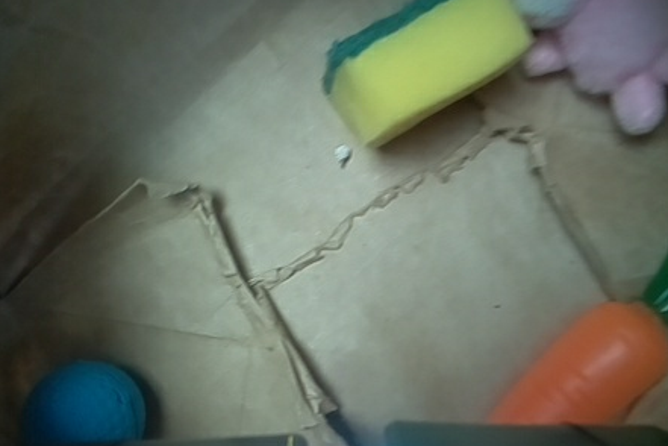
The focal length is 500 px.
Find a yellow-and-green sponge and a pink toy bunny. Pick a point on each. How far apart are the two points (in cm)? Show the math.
Yellow-and-green sponge: pixel (459, 35), depth ≈ 13.2 cm
Pink toy bunny: pixel (611, 0), depth ≈ 13.4 cm
Offset in the image plane ≈ 4.7 cm
Depth offset = 13.4 - 13.2 = 0.2 cm
Distance = √(offset in the image plane² + depth offset²) = √(4.7² + 0.2²) = 4.7 cm
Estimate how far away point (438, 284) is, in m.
0.176
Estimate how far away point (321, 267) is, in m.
0.181
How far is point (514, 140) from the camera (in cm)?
17.0
